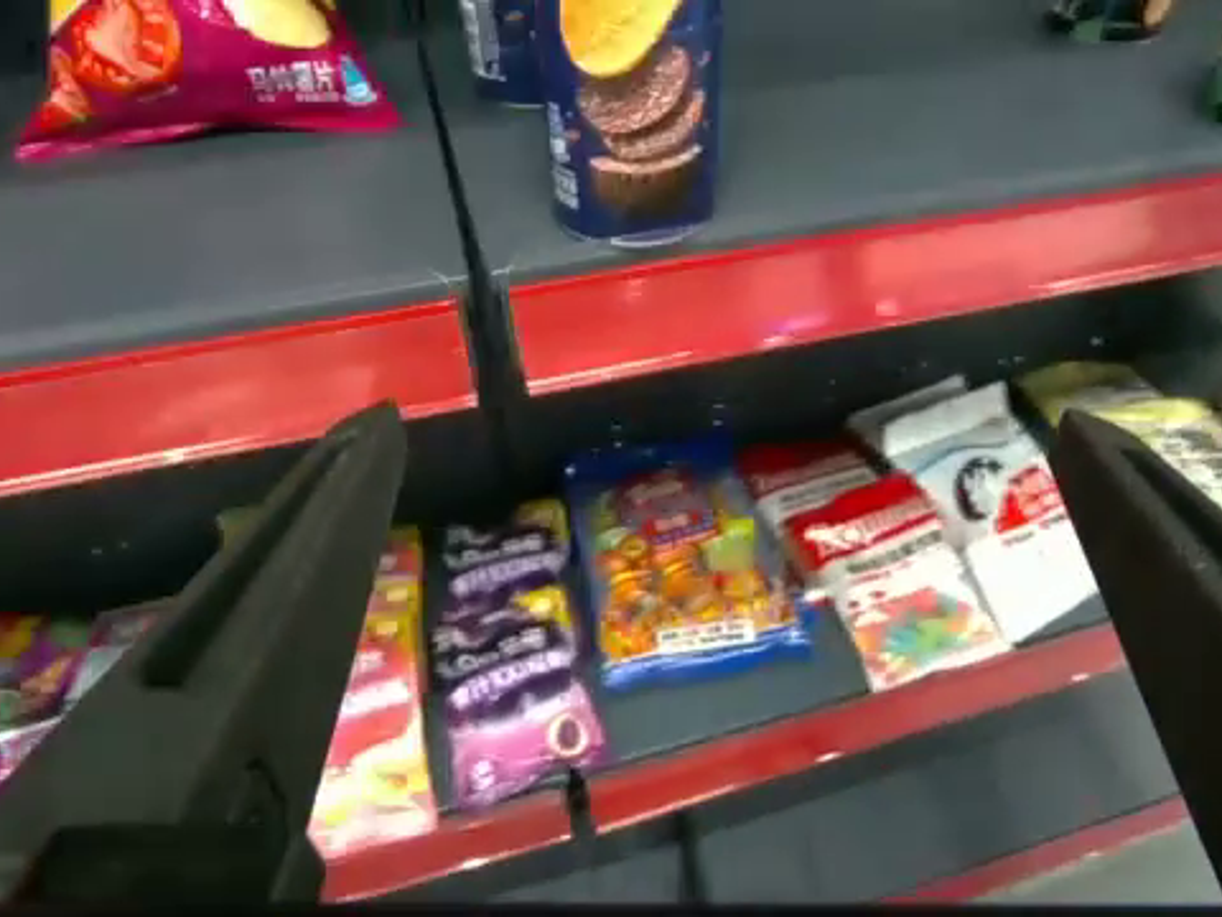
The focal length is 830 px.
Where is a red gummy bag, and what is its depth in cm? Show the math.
Position in the image: (171, 67)
Edges: (48, 80), (360, 53)
Apparent span = sqrt((360 - 48)^2 + (80 - 53)^2) = 313 px
Real span ≈ 13.5 cm
Distance = focal length * real span / apparent span = 830 * 13.5 / 313 = 35.8 cm
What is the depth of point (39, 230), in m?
0.331
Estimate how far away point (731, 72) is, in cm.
44.0
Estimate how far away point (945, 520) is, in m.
0.716
